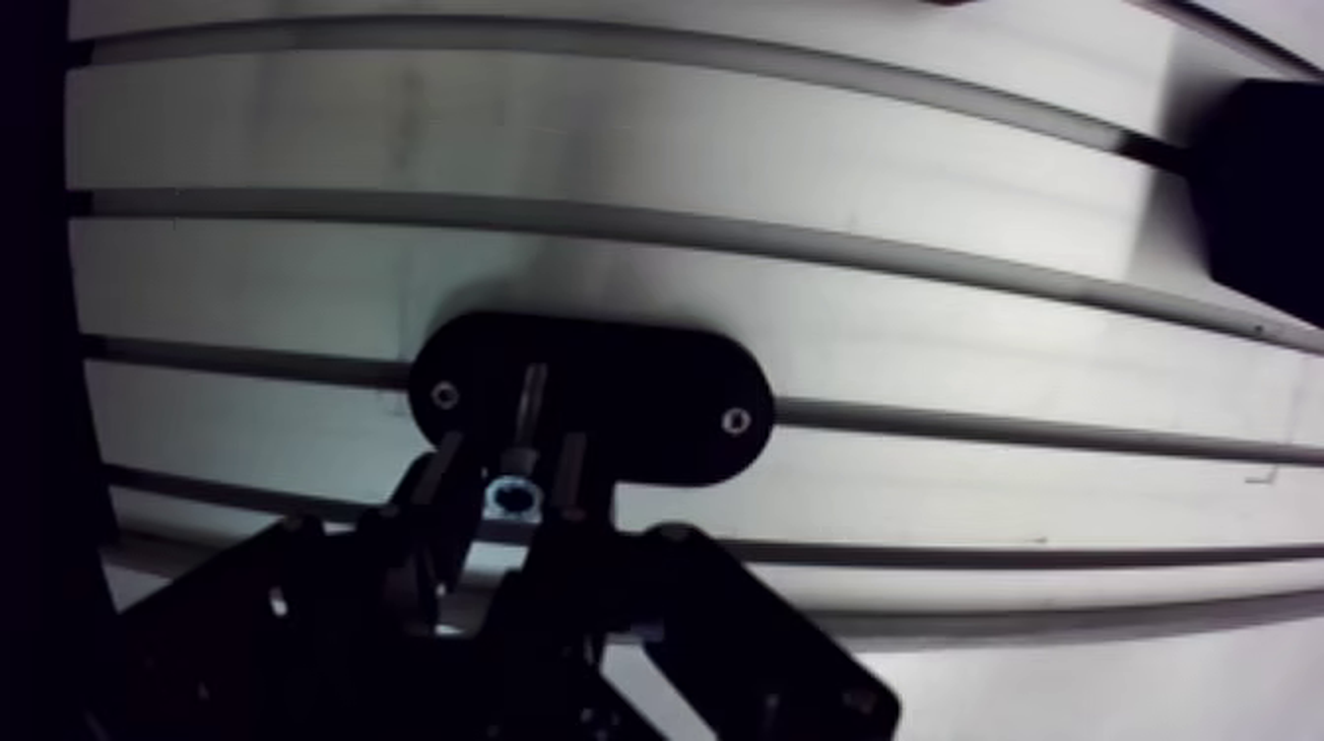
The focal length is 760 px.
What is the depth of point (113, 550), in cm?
22.7
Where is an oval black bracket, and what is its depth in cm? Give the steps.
Position in the image: (655, 389)
Opposite edges: (411, 383), (772, 415)
Span in pixels = sqrt((772 - 411)**2 + (415 - 383)**2) = 362 px
Real span ~ 10.3 cm
Distance from the camera = focal length * real span / span in pixels = 760 * 10.3 / 362 = 21.6 cm
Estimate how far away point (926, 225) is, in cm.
20.4
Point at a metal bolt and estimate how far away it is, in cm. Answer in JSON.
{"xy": [444, 393], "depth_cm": 20.9}
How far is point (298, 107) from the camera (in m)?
0.18
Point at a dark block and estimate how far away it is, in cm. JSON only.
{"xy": [1257, 148], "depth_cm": 17.8}
